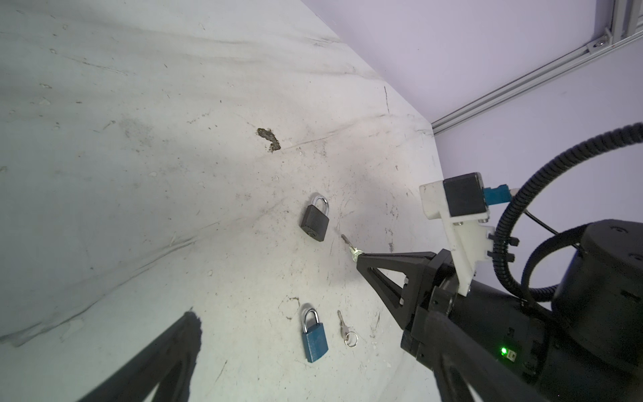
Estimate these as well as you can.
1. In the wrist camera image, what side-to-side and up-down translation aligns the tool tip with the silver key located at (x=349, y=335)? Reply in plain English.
4.1 centimeters right and 16.3 centimeters down in the gripper's own frame.
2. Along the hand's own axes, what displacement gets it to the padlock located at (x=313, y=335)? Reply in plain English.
Go 0.0 centimeters left, 12.3 centimeters down and 7.9 centimeters forward.
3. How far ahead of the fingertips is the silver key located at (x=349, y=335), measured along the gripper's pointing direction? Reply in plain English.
The silver key located at (x=349, y=335) is 10.6 centimeters ahead.
